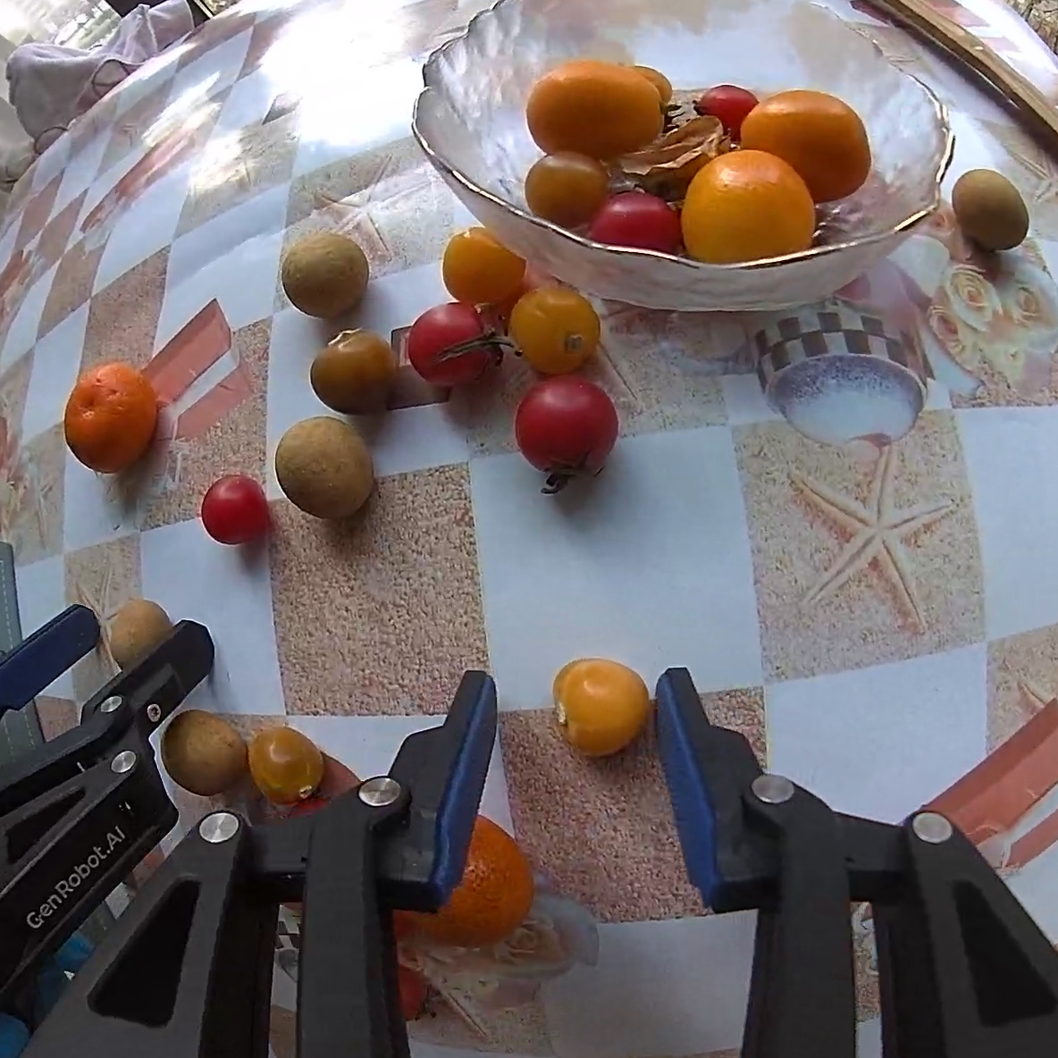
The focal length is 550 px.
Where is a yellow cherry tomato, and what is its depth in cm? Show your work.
Location: (599, 707)
Opposite edges: (558, 716), (649, 694)
Span in pixels = √((649 - 558)² + (716 - 694)²) = 94 px
True span ≈ 2.0 cm
Distance = focal length · true span / span in pixels = 550 · 2.0 / 94 = 11.7 cm
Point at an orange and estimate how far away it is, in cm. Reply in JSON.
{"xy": [487, 886], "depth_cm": 10.0}
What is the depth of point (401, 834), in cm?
7.0
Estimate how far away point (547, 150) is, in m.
0.12
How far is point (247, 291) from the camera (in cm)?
15.2
